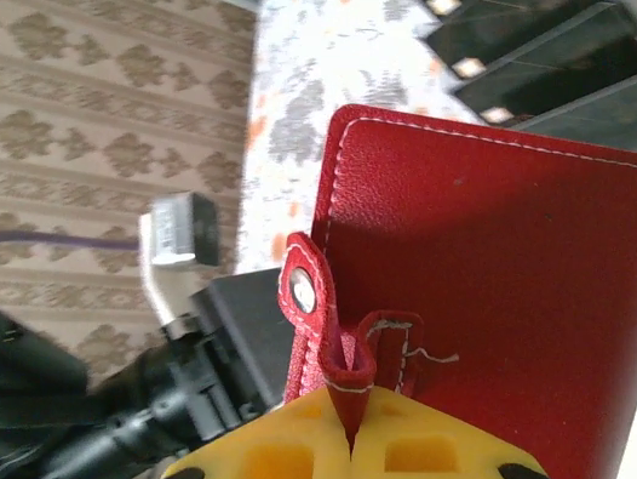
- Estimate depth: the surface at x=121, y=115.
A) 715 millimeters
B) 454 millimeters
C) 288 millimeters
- A
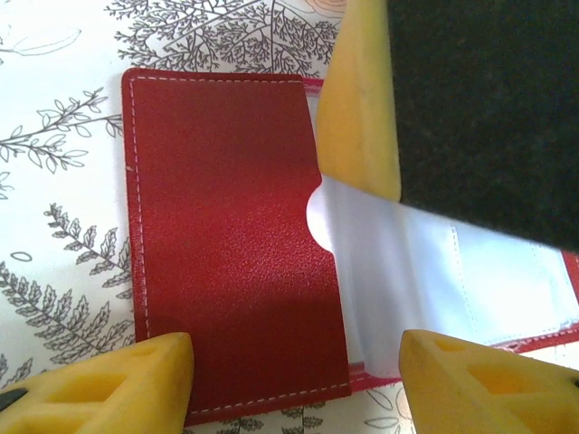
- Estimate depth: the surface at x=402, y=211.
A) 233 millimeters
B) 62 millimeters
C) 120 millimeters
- C
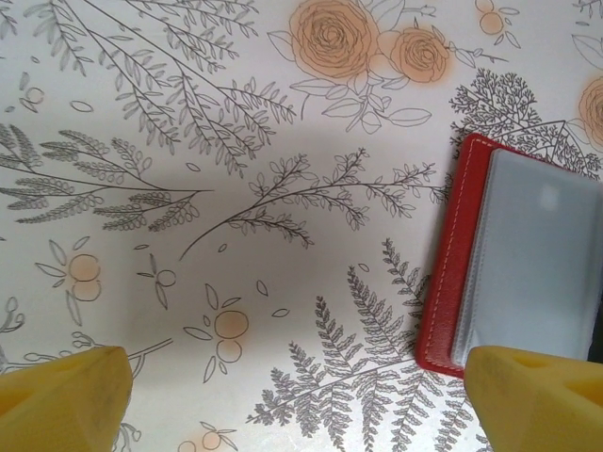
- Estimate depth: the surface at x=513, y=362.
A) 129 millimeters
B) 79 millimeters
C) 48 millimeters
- B
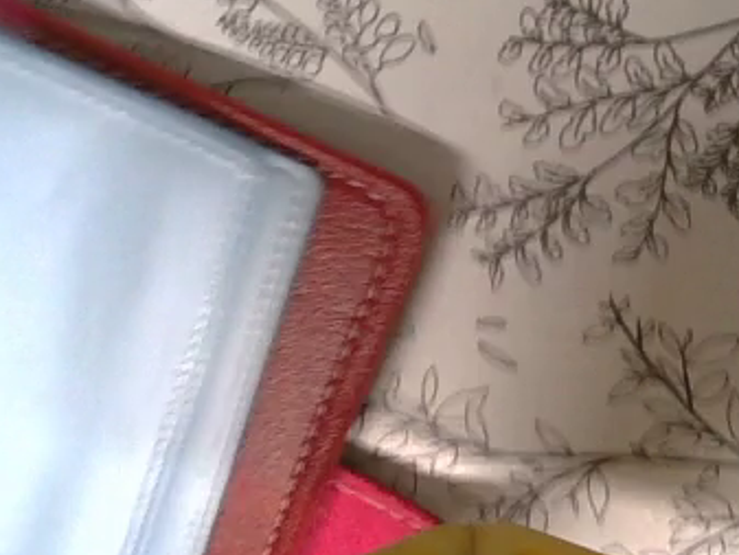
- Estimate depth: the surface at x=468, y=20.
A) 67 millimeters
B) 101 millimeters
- B
